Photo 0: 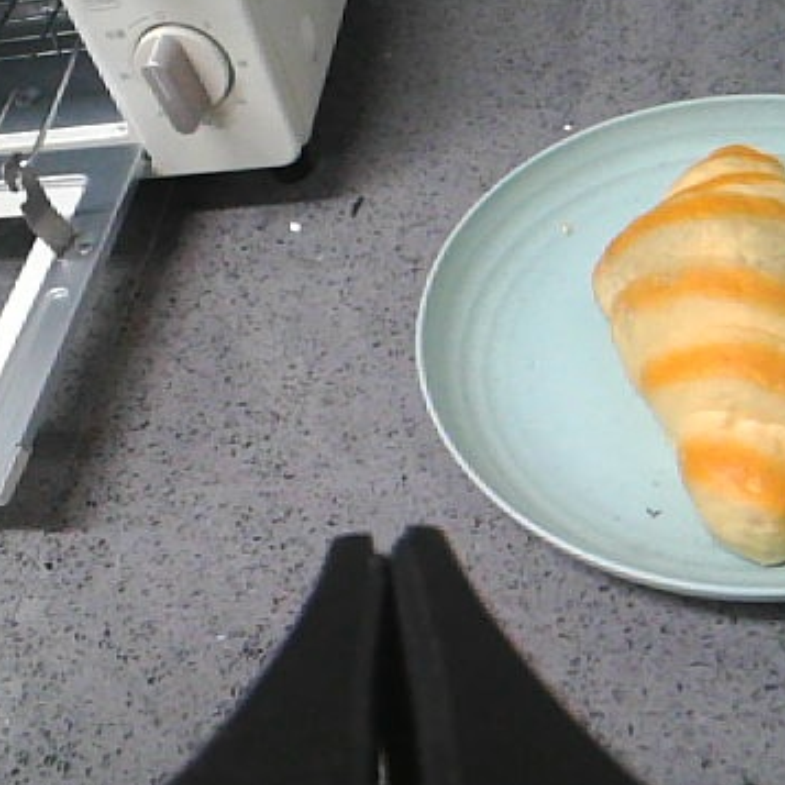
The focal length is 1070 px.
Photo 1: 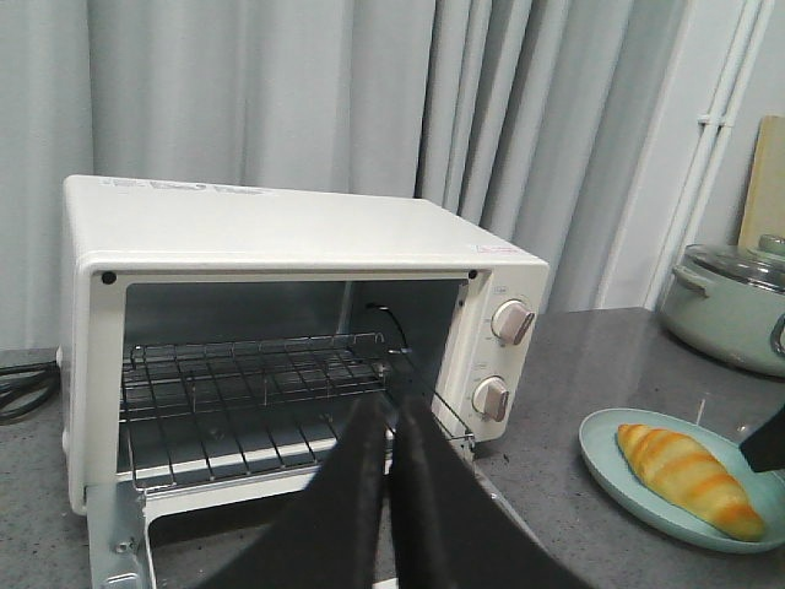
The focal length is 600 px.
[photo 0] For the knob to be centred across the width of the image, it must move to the right.
